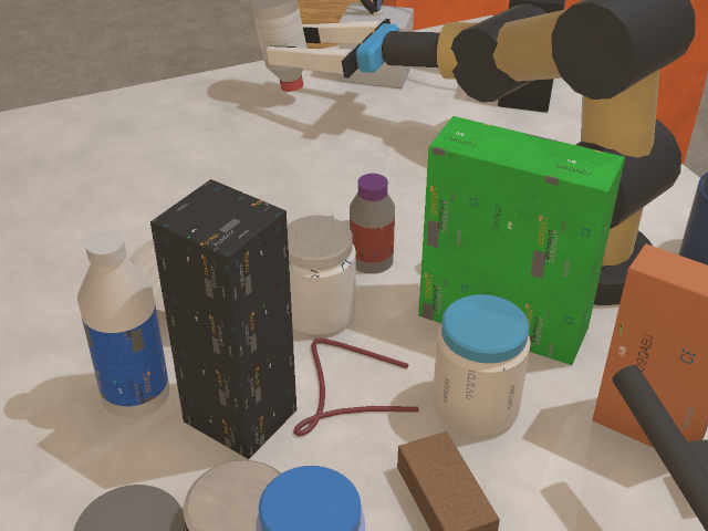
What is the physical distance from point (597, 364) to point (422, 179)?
337 millimetres

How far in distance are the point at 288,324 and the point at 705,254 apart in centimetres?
45.4

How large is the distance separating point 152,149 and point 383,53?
30.6cm

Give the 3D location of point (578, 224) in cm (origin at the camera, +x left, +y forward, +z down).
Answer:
(-18.5, 79.1, -3.4)

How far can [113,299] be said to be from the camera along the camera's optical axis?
756 mm

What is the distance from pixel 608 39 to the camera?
2.608ft

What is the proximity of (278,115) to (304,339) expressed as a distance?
421mm

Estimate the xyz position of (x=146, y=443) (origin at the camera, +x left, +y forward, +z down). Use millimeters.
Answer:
(177, 812, 152)

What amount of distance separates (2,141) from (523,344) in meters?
0.744

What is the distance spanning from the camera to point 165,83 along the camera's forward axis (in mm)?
1301

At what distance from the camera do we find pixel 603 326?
3.038 ft

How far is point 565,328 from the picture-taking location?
0.861 m

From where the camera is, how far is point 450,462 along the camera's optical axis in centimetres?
76.0

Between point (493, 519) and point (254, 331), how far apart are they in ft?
0.753

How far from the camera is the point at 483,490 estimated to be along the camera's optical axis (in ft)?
2.542

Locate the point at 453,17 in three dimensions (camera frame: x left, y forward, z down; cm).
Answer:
(-19.8, 190.7, -49.7)

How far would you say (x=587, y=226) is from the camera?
0.788m

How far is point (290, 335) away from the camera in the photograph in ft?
2.557
